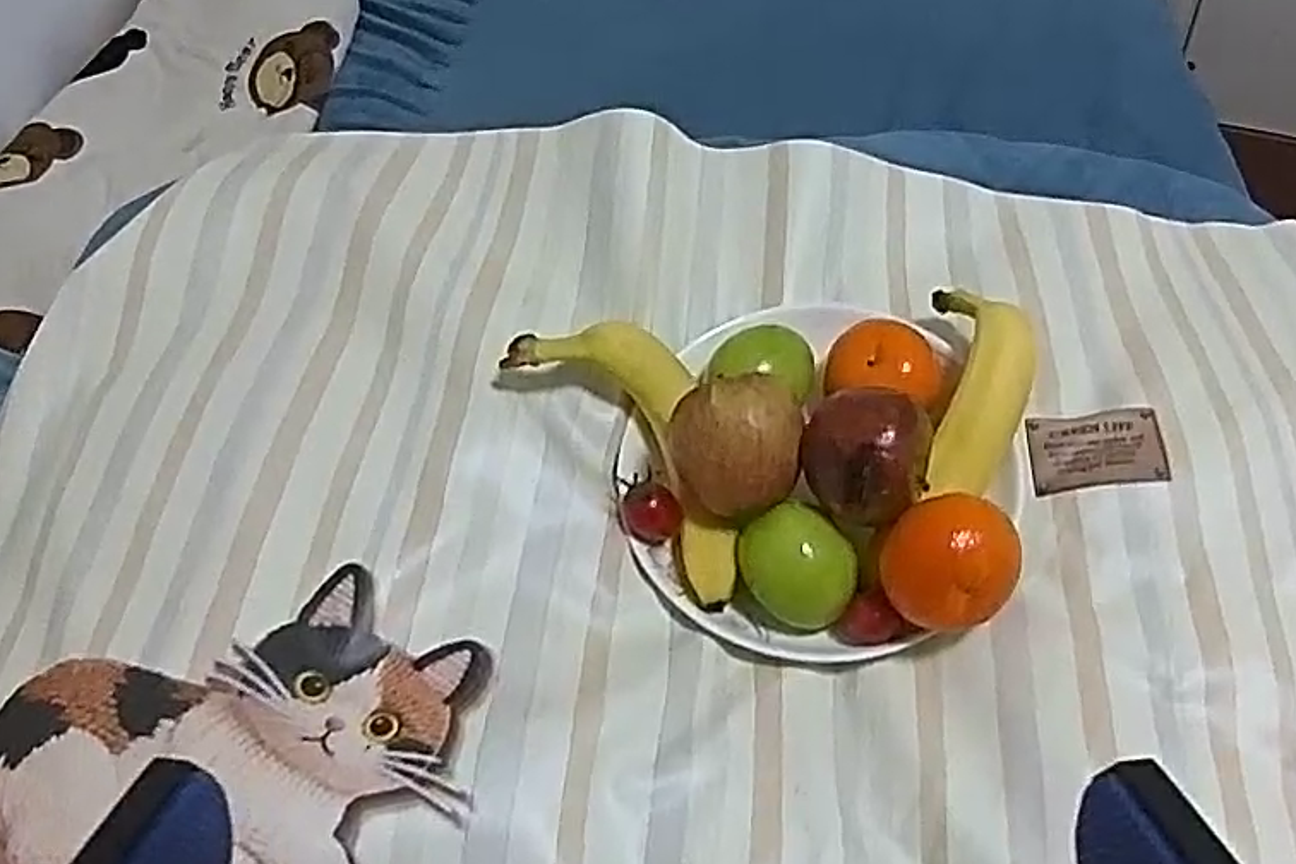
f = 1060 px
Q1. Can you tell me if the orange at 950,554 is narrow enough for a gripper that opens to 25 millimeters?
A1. No

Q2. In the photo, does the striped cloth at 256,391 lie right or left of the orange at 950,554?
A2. Left

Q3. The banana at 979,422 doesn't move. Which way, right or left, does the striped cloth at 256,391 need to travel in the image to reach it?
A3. Right

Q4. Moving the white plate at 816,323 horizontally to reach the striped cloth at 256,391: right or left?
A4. Left

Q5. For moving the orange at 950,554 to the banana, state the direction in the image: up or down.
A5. Up

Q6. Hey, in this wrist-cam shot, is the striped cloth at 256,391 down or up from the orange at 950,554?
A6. Up

